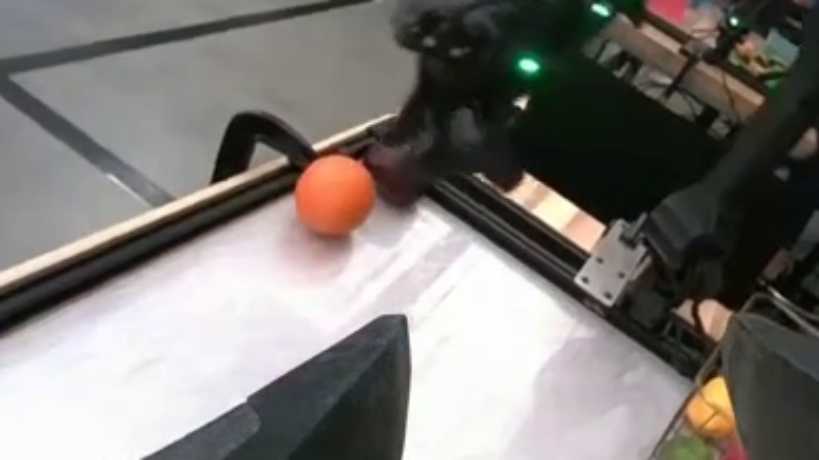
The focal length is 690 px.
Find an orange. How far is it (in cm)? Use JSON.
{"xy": [336, 193], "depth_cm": 63.4}
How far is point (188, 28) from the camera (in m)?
2.51
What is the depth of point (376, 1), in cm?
354.3
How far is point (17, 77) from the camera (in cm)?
190.3
